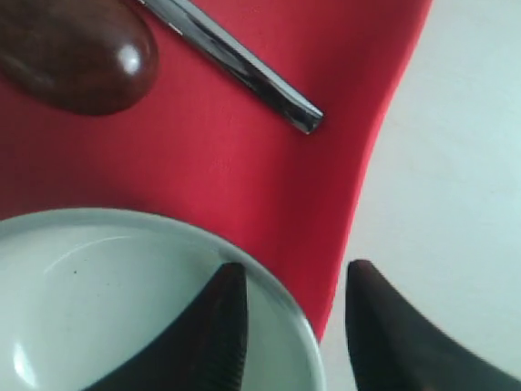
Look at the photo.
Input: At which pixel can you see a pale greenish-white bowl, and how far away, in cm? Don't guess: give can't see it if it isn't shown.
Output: (109,315), 16.6 centimetres
